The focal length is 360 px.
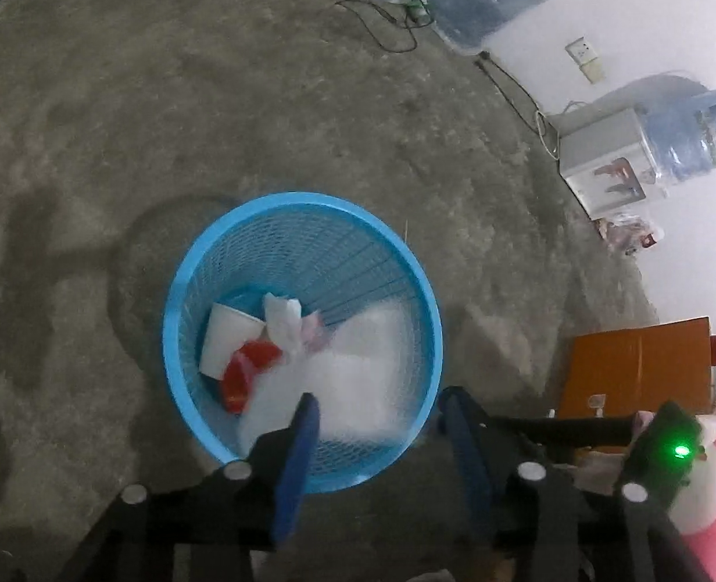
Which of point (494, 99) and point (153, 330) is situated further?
point (494, 99)

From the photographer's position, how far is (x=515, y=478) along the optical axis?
0.232 feet

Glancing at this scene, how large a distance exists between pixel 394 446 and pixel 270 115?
1.716ft

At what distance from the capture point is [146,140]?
418 millimetres

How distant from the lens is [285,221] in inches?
12.13

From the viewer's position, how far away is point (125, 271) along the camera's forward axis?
0.38m

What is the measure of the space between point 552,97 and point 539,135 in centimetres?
22.2

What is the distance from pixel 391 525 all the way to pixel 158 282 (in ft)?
1.62

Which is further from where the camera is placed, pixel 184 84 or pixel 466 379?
pixel 466 379

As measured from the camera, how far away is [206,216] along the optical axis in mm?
449

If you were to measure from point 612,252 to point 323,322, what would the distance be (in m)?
1.39

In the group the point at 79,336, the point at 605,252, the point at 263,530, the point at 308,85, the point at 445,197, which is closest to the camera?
the point at 263,530

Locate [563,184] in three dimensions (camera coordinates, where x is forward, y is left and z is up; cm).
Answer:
(108.0, -71.7, 39.3)

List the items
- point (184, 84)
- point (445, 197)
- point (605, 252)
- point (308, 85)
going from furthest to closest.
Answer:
1. point (605, 252)
2. point (445, 197)
3. point (308, 85)
4. point (184, 84)

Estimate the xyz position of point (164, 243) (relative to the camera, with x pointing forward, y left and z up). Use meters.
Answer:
(0.410, 0.249, 0.064)

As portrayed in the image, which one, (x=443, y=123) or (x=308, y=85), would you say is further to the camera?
(x=443, y=123)

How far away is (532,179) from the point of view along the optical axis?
0.95m

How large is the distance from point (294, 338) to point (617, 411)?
761 millimetres

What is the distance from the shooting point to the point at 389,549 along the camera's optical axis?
1.535ft

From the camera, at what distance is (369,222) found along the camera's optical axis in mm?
336

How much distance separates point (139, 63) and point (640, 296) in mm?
2075

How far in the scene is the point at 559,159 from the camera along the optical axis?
112.1 centimetres

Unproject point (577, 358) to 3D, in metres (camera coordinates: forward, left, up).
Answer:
(0.850, -0.611, -0.179)
